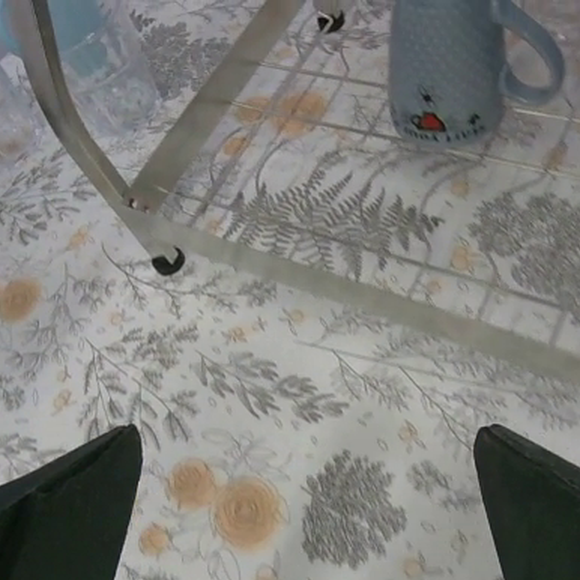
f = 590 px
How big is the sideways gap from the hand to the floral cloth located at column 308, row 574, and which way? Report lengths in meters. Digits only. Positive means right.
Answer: -0.001
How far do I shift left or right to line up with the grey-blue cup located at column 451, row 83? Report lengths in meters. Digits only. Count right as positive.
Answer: 0.074
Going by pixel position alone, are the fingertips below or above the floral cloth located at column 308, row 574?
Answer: above
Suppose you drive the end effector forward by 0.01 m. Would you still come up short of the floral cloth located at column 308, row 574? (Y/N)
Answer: Y
